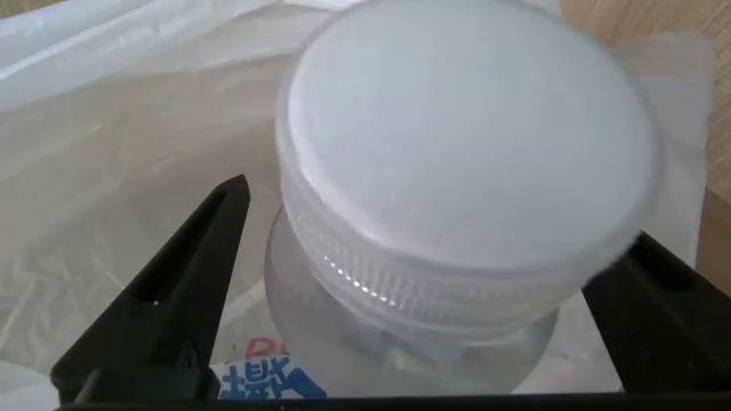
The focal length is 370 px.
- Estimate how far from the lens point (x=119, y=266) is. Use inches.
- 9.1 inches
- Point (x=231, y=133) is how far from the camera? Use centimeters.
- 28.5 centimeters
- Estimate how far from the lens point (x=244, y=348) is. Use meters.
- 0.206 meters
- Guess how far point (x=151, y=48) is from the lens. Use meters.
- 0.167 meters
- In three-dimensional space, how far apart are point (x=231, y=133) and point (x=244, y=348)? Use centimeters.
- 16.0 centimeters
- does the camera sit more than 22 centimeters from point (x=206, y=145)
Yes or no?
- yes
